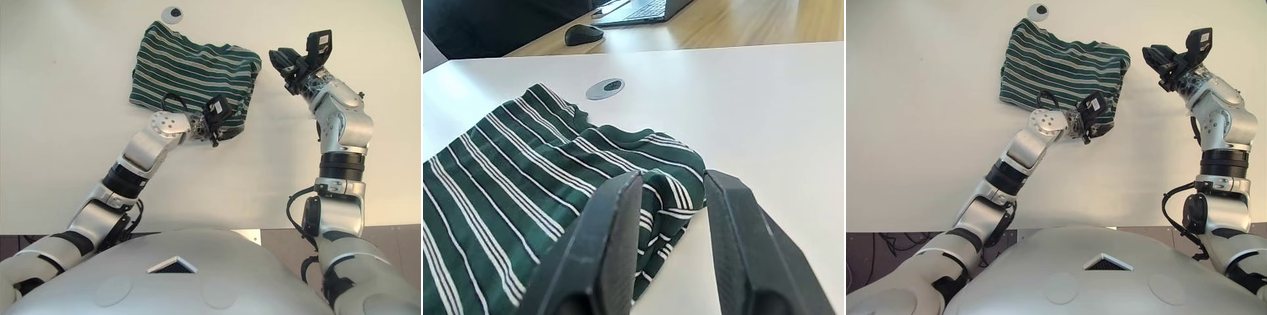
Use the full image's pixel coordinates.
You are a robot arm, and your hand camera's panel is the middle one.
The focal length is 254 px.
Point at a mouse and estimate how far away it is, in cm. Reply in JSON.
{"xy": [583, 36], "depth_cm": 59.6}
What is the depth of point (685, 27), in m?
0.494
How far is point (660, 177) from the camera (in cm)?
16.3
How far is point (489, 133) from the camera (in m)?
0.306
